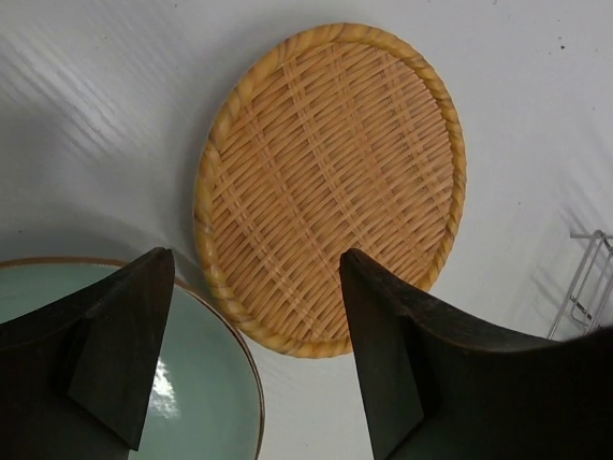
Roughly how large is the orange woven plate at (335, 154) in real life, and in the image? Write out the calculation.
True size ≈ 17.2 cm
Opposite edges: (277, 351), (383, 31)
Size in the image = √((383 - 277)² + (351 - 31)²) = 337 px
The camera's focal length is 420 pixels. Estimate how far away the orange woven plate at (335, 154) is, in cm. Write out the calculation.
Distance = focal length · true size / size in the image = 420 · 17.2 / 337 = 21.4 cm
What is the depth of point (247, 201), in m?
0.198
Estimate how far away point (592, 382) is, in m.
0.039
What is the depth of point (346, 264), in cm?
14.2
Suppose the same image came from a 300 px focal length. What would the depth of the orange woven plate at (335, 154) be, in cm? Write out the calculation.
Distance = focal length · true size / size in the image = 300 · 17.2 / 337 = 15.3 cm
